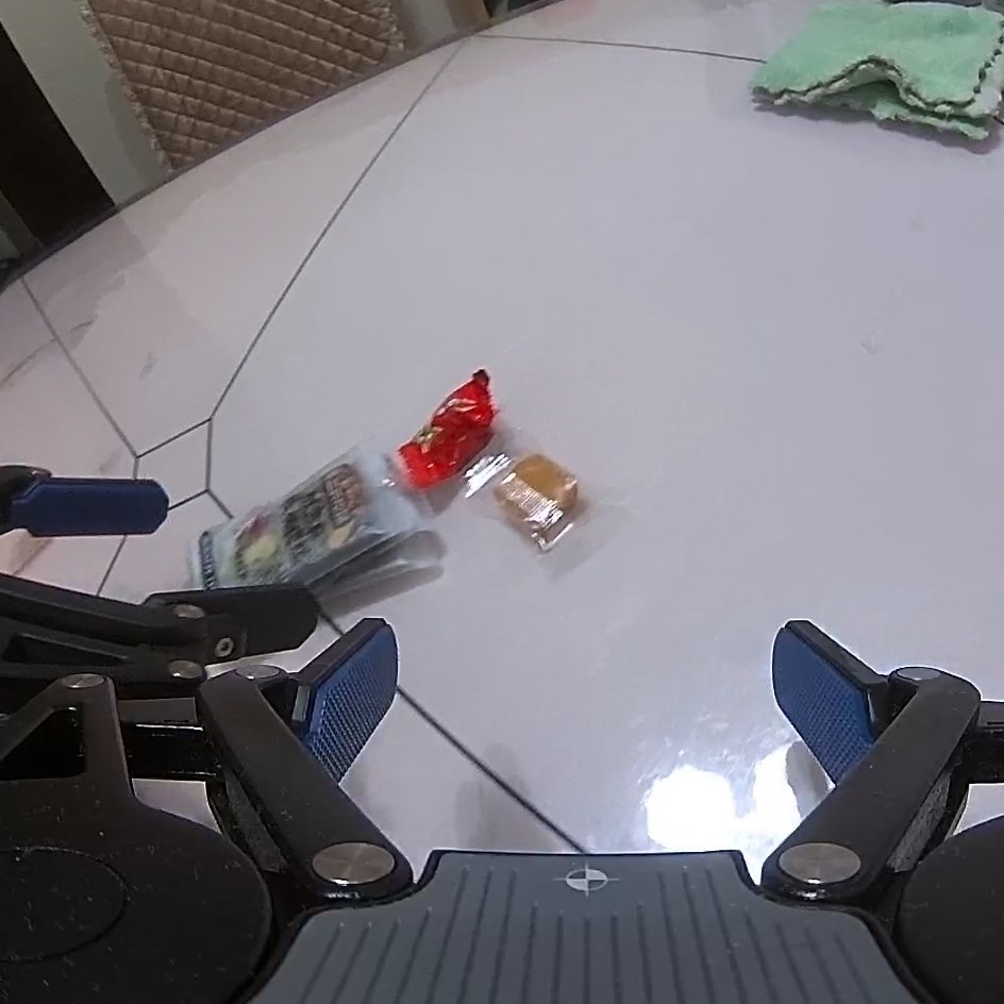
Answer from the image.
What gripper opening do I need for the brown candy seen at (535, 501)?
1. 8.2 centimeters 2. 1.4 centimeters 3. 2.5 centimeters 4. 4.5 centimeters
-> 3.
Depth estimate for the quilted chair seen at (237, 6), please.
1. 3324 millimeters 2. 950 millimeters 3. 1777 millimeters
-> 2.
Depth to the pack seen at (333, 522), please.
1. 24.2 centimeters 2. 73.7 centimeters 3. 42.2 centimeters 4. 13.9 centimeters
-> 1.
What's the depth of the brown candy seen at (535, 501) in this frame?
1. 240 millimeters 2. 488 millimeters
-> 1.
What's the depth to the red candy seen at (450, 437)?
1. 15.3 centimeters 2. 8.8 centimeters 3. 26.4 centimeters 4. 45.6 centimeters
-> 3.
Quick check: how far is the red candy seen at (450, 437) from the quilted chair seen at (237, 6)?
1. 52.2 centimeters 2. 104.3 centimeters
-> 2.
